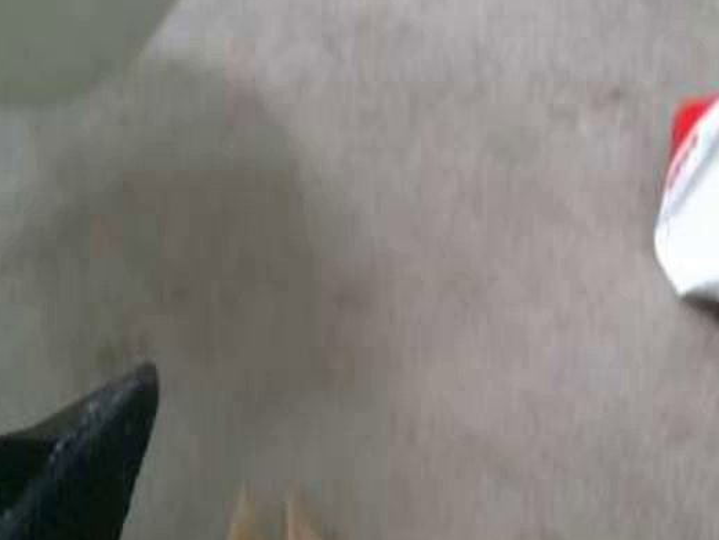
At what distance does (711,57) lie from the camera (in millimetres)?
488

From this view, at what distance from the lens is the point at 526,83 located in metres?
0.459

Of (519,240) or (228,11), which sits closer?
(519,240)

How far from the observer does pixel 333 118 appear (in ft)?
1.422

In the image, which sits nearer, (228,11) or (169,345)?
(169,345)

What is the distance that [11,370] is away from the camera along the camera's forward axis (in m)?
0.308

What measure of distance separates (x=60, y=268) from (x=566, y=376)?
0.259 m

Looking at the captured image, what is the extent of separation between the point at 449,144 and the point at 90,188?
0.688 feet

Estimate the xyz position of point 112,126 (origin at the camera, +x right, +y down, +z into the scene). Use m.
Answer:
(-0.146, -0.063, 0.412)

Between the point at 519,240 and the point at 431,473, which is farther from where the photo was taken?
the point at 519,240

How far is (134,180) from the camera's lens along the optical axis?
0.390 metres

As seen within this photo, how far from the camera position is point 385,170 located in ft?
1.341

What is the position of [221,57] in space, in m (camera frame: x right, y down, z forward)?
(-0.091, -0.105, 0.462)

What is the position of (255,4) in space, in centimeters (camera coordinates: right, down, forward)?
(-7.4, -14.1, 49.9)

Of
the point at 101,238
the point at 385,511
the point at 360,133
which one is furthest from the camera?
the point at 360,133

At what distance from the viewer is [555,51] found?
0.481m

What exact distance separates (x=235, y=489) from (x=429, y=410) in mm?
97

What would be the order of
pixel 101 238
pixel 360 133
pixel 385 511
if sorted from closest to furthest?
1. pixel 385 511
2. pixel 101 238
3. pixel 360 133

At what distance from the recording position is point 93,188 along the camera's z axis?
382 millimetres

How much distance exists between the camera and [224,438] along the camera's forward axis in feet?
1.037

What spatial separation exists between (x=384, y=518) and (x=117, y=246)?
179 millimetres

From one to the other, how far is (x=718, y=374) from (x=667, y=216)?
73mm

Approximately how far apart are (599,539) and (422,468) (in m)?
0.084
